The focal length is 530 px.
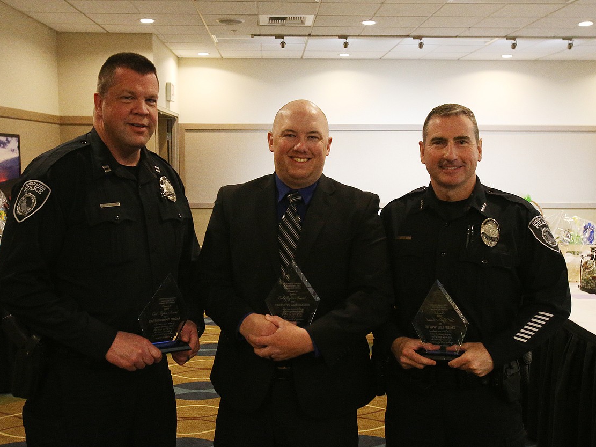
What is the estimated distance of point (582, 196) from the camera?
8725 mm

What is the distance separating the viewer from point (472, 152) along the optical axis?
6.25 ft

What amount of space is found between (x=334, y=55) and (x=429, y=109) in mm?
1769

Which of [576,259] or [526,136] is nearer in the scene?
[576,259]

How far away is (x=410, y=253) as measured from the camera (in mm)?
1923

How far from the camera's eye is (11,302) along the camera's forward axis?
167 centimetres

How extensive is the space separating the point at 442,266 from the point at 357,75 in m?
7.08

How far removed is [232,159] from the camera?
853 centimetres

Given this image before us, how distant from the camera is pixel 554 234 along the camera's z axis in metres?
4.45

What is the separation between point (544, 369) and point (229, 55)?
6567 mm

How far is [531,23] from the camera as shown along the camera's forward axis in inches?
245

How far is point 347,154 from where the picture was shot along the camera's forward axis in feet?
28.1

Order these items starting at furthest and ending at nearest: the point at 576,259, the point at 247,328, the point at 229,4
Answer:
the point at 229,4 > the point at 576,259 > the point at 247,328

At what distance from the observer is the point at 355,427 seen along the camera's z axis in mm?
1841

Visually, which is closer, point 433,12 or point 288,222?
point 288,222

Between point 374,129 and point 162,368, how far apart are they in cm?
709

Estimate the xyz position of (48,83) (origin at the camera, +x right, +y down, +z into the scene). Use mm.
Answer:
(-2978, -1661, 6327)

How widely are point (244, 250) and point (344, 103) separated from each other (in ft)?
23.0

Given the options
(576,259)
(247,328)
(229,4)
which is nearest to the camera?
(247,328)

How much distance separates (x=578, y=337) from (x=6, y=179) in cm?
510

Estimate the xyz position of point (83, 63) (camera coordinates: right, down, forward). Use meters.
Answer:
(-2.66, -1.98, 6.58)

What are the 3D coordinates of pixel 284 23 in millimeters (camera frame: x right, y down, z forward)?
(-155, -2302, 6155)

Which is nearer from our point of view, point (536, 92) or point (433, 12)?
point (433, 12)
